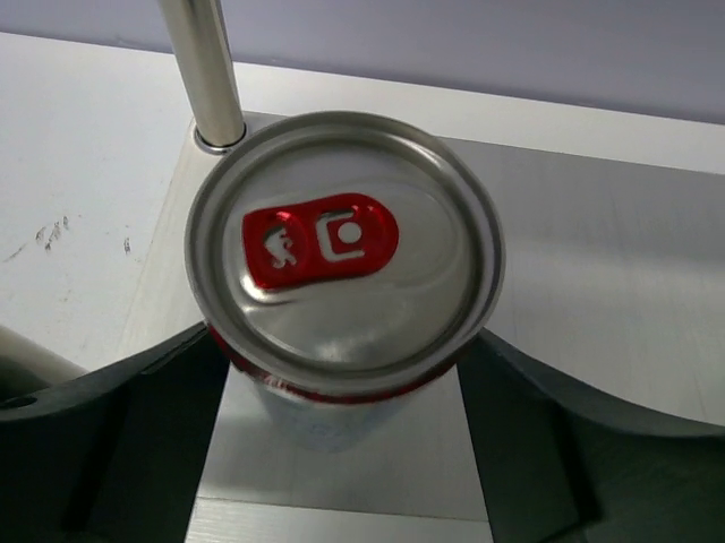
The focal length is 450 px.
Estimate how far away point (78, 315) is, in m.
0.256
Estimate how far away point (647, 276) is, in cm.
22.8
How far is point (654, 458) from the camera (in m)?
0.051
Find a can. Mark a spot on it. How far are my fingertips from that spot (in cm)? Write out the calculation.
Where the fingertips would meet: at (343, 327), depth: about 14.9 cm
Can: at (346, 240), depth: about 11.3 cm
Forward = object depth - fingertip depth = 11.3 - 14.9 = -3.6 cm
Right of the fingertips: about 0.2 cm
Down from the fingertips: about -2.6 cm
Straight-line distance = sqrt(forward^2 + right^2 + down^2) = sqrt((-3.6)^2 + 0.2^2 + (-2.6)^2) = 4.4 cm
